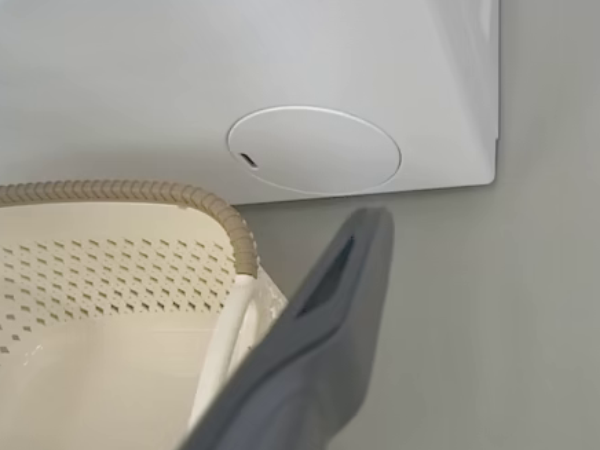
### Depth reading at the surface at 497,70?
0.494 metres

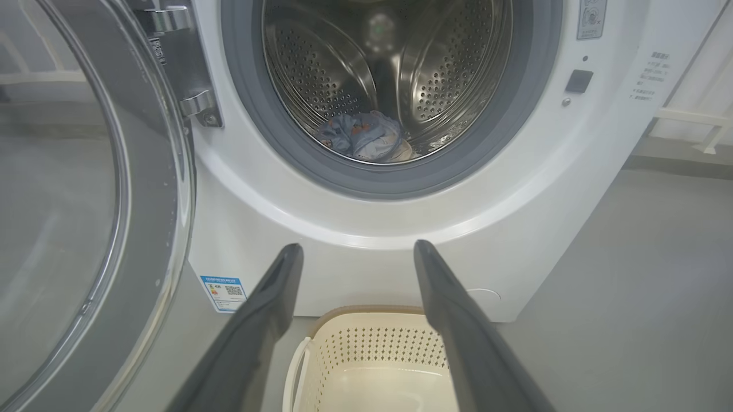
### Depth reading at the surface at 398,328?
0.437 metres

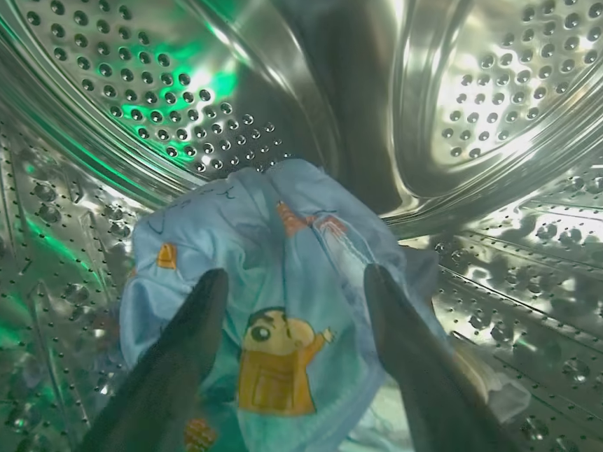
### Depth reading at the surface at 386,33?
0.226 metres

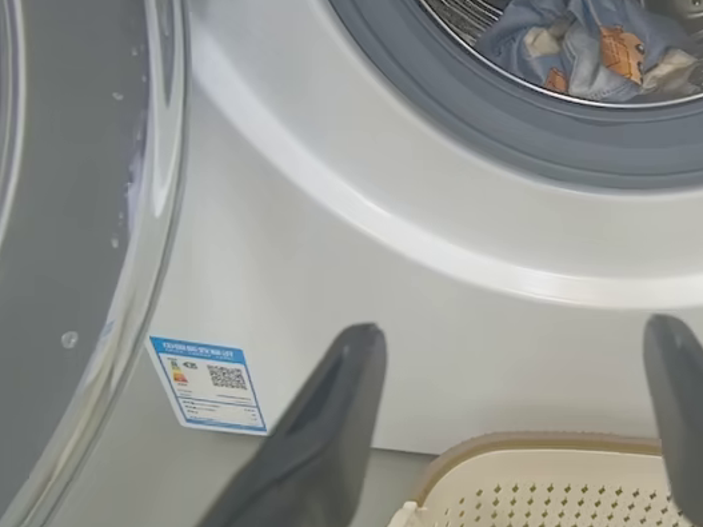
### Depth reading at the surface at 524,302?
0.397 metres

